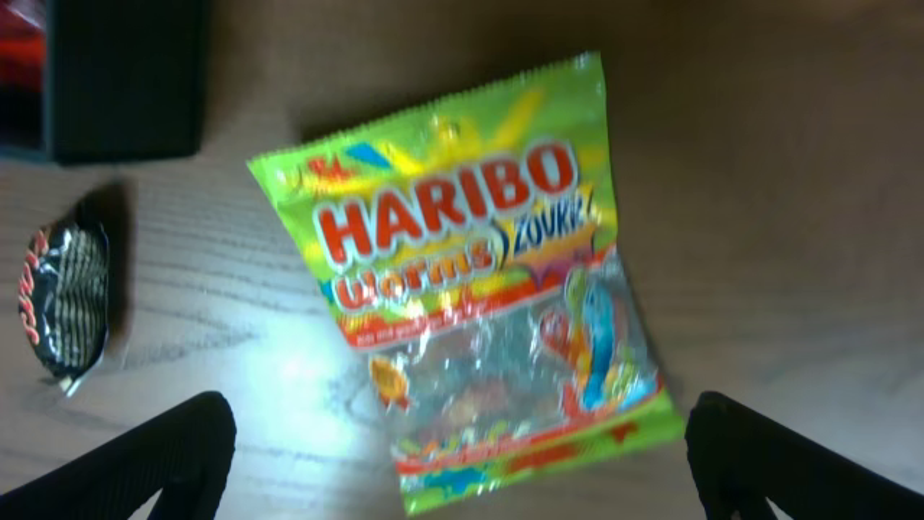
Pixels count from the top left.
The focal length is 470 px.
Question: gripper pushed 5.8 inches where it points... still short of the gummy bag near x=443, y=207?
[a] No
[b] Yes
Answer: [a]

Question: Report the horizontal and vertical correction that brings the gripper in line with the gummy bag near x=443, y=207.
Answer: Left: 0.2 inches and up: 0.4 inches

